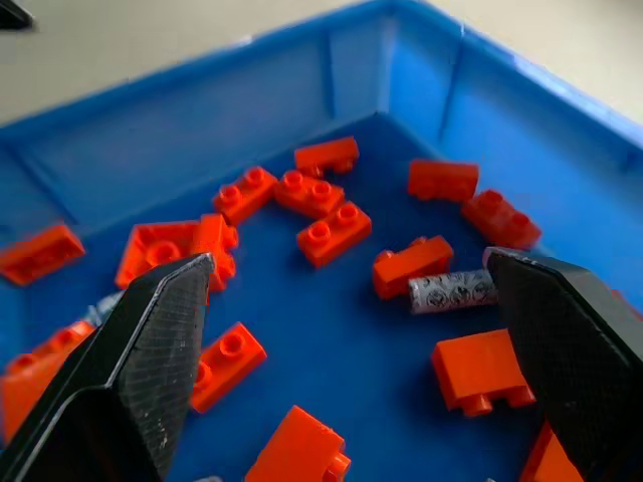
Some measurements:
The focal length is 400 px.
which is deeper point 367,376 or point 161,221
point 161,221
Need depth of point 248,226 from the camera. In m, please.
0.193
So how far away from us is point 612,301 in this picture in m?
0.066
Figure out whether point 449,357 or point 584,455 is nearer the camera.
point 584,455
Give me the range from the camera to point 62,245. In m, please.
0.187
From point 584,455, how far is point 62,245 in m?
0.208
